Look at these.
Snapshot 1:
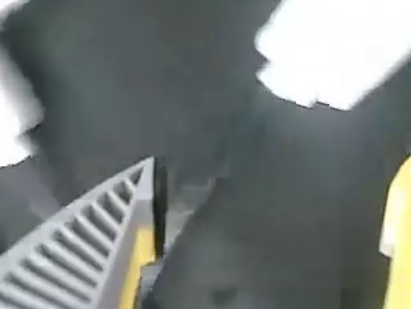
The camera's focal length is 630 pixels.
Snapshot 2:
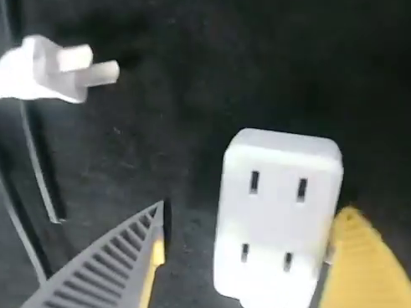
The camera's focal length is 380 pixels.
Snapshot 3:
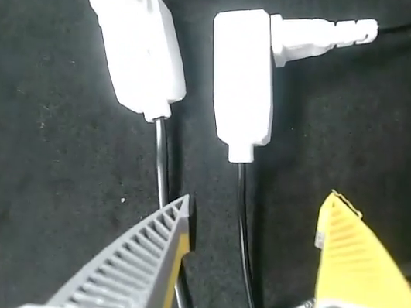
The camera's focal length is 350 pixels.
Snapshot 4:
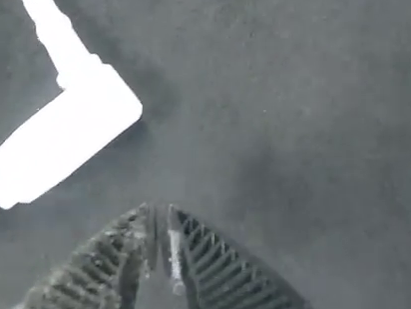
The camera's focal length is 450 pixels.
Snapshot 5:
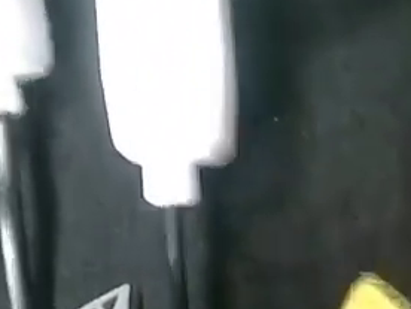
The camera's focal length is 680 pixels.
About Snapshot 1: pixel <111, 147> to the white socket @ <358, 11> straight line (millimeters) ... 97
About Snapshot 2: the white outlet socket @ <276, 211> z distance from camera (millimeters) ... 103
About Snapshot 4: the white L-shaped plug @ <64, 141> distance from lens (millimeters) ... 140
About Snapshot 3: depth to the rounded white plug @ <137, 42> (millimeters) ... 138
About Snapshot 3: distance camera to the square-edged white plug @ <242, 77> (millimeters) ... 121
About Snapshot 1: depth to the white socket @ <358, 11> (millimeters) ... 191
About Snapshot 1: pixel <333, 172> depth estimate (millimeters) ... 214
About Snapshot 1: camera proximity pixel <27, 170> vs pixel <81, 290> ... pixel <81, 290>
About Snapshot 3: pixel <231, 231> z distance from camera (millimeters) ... 141
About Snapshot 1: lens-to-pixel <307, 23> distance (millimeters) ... 196
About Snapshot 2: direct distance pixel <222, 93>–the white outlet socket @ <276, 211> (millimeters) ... 38
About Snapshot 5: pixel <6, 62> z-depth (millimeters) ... 135
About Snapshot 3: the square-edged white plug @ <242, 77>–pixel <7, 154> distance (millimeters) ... 125
